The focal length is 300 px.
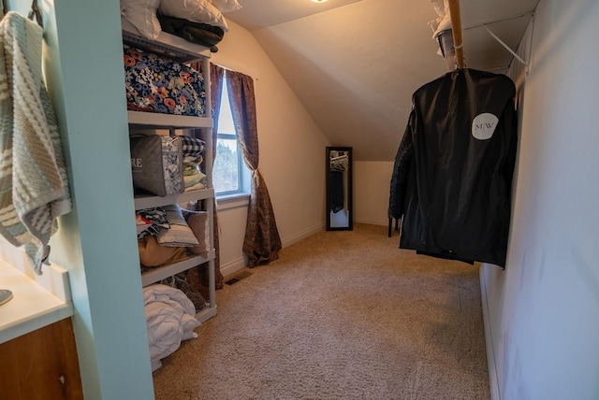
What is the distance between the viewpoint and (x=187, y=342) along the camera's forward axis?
1924 millimetres

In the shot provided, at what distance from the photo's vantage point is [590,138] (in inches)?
27.2

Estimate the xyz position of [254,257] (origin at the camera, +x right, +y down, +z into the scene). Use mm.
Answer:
(-471, 598, 3156)

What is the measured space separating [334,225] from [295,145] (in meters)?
1.42

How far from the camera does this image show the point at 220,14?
1.87 meters

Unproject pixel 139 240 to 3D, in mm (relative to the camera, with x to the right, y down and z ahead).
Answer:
(-944, 241, 1798)

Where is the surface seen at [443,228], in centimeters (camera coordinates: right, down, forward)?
(75, 15, 159)

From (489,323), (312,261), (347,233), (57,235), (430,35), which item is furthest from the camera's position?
(347,233)

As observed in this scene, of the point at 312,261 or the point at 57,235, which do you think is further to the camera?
the point at 312,261

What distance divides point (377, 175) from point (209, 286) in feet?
10.4

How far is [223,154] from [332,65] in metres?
1.44

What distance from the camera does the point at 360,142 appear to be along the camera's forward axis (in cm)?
432

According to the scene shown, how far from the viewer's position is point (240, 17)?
2670 millimetres

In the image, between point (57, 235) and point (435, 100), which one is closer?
point (57, 235)

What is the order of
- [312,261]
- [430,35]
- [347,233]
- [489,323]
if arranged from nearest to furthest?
[489,323] < [430,35] < [312,261] < [347,233]

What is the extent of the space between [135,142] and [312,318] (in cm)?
165

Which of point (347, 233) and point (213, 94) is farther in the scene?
point (347, 233)

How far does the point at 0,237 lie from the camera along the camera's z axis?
3.59 ft

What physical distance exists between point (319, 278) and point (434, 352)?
1223 millimetres

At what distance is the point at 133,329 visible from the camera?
905mm

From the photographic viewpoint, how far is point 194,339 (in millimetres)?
1954

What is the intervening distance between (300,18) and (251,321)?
2.53 m

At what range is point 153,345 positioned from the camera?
1679 millimetres
